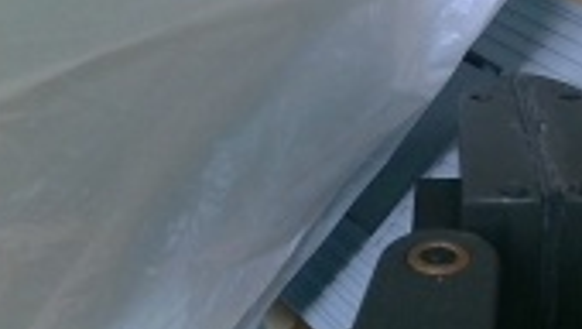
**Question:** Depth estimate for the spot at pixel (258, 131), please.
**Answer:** 98 mm

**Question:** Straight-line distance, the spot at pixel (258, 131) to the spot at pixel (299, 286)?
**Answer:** 30 mm

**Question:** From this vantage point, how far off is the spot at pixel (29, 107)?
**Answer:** 76 mm

